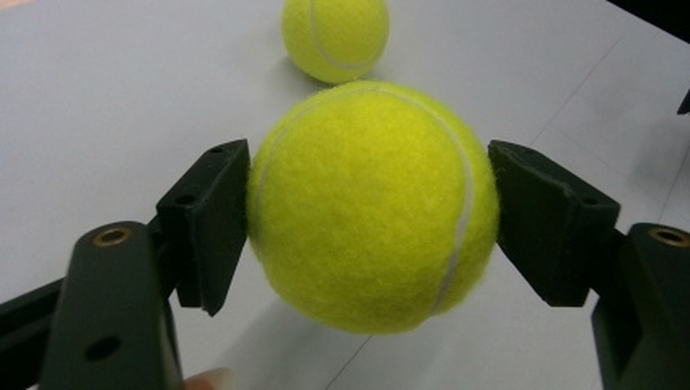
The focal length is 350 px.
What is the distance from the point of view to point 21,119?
0.19 metres

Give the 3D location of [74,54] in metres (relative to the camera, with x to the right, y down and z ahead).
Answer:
(-0.167, -0.087, 0.215)

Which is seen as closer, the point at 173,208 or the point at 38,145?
the point at 173,208

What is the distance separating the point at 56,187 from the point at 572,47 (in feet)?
1.33

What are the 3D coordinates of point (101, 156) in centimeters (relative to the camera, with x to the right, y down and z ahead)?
(-12.7, -2.0, 18.3)

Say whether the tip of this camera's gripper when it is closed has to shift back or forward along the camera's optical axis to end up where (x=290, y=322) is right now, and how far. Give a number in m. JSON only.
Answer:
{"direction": "forward", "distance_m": 0.048}

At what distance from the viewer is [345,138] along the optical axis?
0.07m

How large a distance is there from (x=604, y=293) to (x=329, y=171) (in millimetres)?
62

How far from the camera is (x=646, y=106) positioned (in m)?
0.30

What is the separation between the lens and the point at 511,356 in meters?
0.17

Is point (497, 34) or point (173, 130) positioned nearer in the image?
point (173, 130)

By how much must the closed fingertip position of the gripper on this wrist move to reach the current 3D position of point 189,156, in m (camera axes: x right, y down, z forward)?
(-0.089, -0.016, 0.083)

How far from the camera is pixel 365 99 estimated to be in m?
0.07

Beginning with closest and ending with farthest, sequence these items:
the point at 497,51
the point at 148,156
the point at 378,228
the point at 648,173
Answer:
the point at 378,228 < the point at 148,156 < the point at 648,173 < the point at 497,51

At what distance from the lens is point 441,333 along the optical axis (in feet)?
0.55

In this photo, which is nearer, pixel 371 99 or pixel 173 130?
pixel 371 99

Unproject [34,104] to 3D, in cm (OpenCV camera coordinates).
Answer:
(-17.0, -5.0, 19.2)

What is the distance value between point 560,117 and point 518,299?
162mm

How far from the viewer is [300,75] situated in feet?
0.78

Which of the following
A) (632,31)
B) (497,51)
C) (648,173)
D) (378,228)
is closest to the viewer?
(378,228)

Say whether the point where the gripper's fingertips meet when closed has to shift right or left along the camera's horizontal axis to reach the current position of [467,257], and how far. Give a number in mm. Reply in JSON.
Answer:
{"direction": "right", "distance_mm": 20}

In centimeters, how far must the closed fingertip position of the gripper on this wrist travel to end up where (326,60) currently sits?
12.3

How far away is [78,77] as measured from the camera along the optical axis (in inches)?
8.15

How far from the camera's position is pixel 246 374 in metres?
0.14

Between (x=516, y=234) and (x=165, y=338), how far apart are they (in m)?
0.08

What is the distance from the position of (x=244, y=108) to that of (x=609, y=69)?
0.32m

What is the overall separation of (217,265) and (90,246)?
0.02 meters
